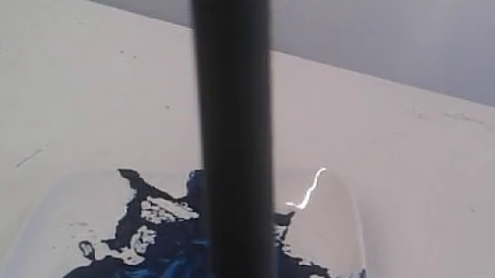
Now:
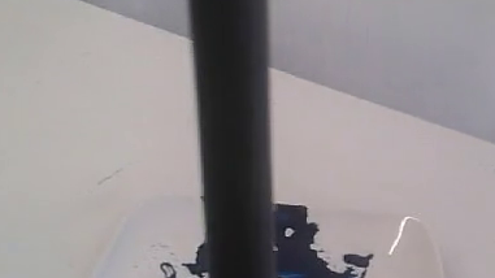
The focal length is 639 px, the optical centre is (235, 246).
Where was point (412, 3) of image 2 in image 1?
out of view
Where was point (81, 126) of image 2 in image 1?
out of view
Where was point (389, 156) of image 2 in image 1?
[312, 110]
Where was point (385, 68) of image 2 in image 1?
[307, 19]
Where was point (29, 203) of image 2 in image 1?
out of view
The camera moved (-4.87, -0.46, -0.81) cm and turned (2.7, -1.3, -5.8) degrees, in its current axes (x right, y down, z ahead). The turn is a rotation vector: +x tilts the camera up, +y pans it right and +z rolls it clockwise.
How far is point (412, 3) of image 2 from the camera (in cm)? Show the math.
Match in image 1: out of view, so can't triangulate
Depth ≈ 64.3 cm
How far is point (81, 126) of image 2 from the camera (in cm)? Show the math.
Match in image 1: out of view, so can't triangulate
Depth ≈ 64.3 cm
